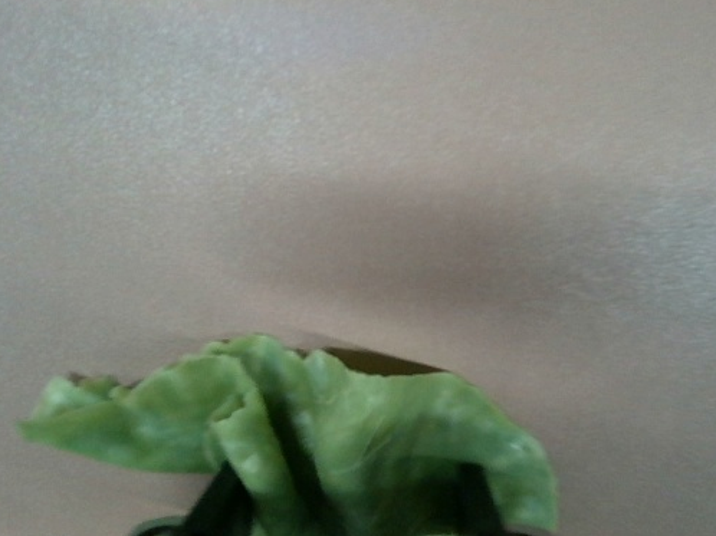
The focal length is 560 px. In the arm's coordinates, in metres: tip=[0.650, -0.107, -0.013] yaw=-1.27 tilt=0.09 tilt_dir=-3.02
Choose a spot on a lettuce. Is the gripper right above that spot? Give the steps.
Lettuce: pixel (334, 483)
Spot straight below the gripper: (353, 505)
Error right in the picture ≈ -0.002 m
Error up in the picture ≈ 0.024 m
Picture right, in the arm's axes = (cos(yaw), sin(yaw)) = (cos(-1.27), sin(-1.27)) = (0.296, -0.955)
Picture up, in the arm's axes = (-sin(yaw), cos(yaw)) = (0.955, 0.296)
Move = error right × picture right + error up × picture up = -0.002 × (0.296, -0.955) + 0.024 × (0.955, 0.296) = (0.022, 0.009) m
Goal = tip + move = (0.650, -0.107) + (0.022, 0.009) = (0.672, -0.098) m
Distance to move = √(0.022² + 0.009²) = 0.024 m
Lined up (within 0.02 m)? 0.024 ≥ 0.02, so no
